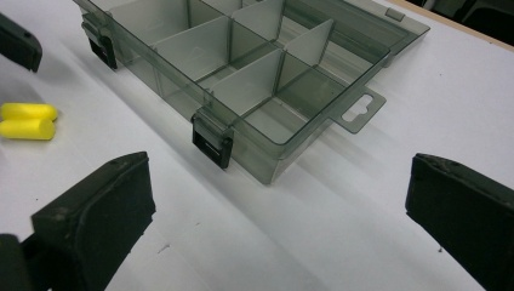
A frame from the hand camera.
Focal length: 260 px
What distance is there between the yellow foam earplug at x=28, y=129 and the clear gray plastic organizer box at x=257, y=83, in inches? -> 5.2 in
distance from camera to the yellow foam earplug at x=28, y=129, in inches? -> 5.7 in
